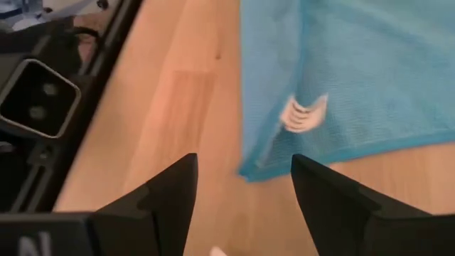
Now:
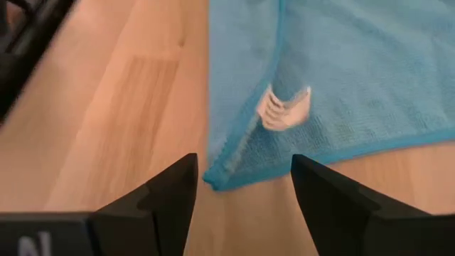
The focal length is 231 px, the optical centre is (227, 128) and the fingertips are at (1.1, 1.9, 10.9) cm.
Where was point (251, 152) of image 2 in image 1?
[278, 150]
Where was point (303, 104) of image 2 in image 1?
[321, 110]
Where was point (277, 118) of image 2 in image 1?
[299, 122]
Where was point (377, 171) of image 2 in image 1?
[394, 167]
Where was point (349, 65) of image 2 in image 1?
[370, 68]
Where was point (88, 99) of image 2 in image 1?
[146, 110]
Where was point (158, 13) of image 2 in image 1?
[197, 31]
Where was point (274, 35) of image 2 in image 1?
[297, 46]
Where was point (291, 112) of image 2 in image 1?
[311, 116]
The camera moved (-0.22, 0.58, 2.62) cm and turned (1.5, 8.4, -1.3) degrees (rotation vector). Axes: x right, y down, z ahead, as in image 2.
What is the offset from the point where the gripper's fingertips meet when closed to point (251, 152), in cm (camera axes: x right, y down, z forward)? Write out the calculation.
In image 1: (278, 150)
Lens distortion: small
Corrected for the turn = (278, 150) rotated by (-1.5, -8.4, 1.3) degrees = (243, 156)
Disparity in x = 243 - 251 = -8 px, too small to triangulate
Depth by eye ≈ 12.2 cm
Right of the camera = (x - centre x) · depth / focal length = (251 - 227) · 12.2 / 231 = 1.3 cm
Down from the camera = (y - centre y) · depth / focal length = (152 - 128) · 12.2 / 231 = 1.3 cm
Offset = (right, down, depth) - fingertips = (1.3, 1.3, 12.2) - (1.1, 1.9, 10.9) = (0.2, -0.6, 1.3) cm
If I closed now, would that point be between the fingertips? maybe
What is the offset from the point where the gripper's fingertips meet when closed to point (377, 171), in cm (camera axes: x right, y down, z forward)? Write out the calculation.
In image 1: (394, 167)
Lens distortion: small
Corrected for the turn = (394, 167) rotated by (-1.5, -8.4, 1.3) degrees = (347, 173)
Disparity in x = 347 - 377 = -30 px
Pixels from centre = 347 - 227 = 120 px
Depth = (focal length · move right - pixels from centre · move ahead) / disparity = (231 · (-0.22) - 120 · 2.62) / (-30) = (-50.82 - 314.4) / (-30) = -365.22 / (-30) = 12.2 cm
Right of the camera = (x - centre x) · depth / focal length = (377 - 227) · 12.2 / 231 = 7.9 cm
Down from the camera = (y - centre y) · depth / focal length = (171 - 128) · 12.2 / 231 = 2.3 cm
Offset = (right, down, depth) - fingertips = (7.9, 2.3, 12.2) - (1.1, 1.9, 10.9) = (6.8, 0.4, 1.3) cm
If I closed now, would that point be between the fingertips? no
